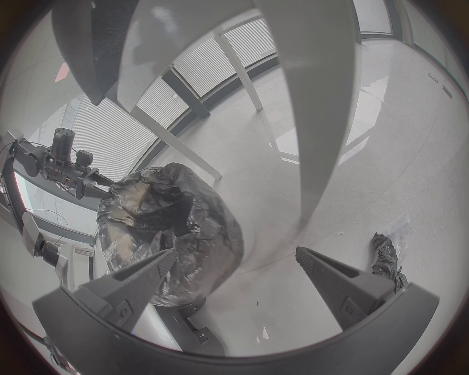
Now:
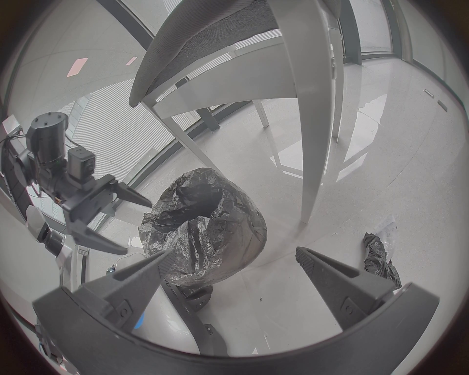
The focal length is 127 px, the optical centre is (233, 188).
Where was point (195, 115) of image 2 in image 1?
[182, 104]
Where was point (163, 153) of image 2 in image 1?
[153, 147]
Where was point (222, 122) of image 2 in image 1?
[213, 108]
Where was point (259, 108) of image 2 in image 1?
[251, 90]
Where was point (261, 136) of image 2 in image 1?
[254, 121]
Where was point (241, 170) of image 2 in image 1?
[233, 161]
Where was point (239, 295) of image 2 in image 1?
[235, 297]
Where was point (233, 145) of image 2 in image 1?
[224, 133]
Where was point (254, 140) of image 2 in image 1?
[247, 126]
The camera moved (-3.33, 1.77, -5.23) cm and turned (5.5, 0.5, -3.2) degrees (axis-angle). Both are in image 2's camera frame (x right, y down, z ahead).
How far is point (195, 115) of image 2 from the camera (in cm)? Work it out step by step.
In image 1: (182, 104)
Lens distortion: too large to triangulate
Depth: about 83.2 cm
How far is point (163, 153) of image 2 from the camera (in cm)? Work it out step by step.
In image 1: (153, 147)
Lens distortion: too large to triangulate
Depth: about 90.3 cm
